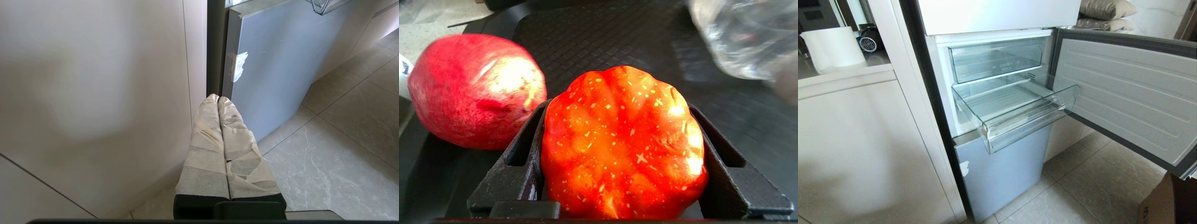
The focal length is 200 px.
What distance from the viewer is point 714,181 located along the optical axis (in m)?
0.08

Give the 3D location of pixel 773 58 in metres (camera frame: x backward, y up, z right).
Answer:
(-0.124, 0.033, 0.109)

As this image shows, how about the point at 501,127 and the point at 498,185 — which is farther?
the point at 501,127

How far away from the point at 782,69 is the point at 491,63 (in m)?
0.18

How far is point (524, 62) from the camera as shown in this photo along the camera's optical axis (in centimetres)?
14.2

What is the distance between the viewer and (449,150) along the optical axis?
170 mm

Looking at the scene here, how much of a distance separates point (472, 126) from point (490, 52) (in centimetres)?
4.9

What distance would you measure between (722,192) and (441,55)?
0.543 ft

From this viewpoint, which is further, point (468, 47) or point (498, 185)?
point (468, 47)

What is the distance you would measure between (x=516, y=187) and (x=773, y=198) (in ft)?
0.28

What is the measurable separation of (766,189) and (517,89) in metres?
0.14

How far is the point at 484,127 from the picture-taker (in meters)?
0.13

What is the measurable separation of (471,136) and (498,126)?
19 mm

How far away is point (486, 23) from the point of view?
22.2 cm

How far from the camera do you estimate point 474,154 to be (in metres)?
0.18

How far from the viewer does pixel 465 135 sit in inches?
5.21

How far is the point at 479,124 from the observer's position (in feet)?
0.42

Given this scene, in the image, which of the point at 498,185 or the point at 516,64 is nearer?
the point at 498,185

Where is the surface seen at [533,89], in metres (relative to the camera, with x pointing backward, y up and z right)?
(-0.144, 0.016, -0.047)

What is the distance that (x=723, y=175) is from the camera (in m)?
0.07

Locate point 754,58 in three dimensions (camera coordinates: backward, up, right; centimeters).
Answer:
(-13.4, 3.6, 10.4)
